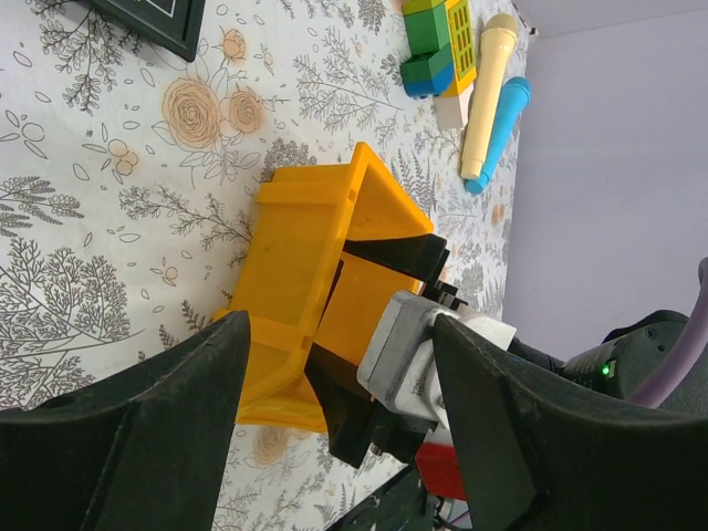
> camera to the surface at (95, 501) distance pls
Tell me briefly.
I'd estimate 6.2 cm.
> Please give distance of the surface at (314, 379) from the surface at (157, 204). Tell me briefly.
Around 13.7 cm, point to point.
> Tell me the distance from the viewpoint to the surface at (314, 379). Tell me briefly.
It's roughly 26.6 cm from the lens.
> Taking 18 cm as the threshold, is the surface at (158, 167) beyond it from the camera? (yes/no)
Yes.
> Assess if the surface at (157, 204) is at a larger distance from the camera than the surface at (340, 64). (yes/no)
No.
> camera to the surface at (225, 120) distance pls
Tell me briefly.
About 26.8 cm from the camera.
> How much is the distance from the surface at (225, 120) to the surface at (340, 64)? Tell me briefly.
Roughly 13.7 cm.
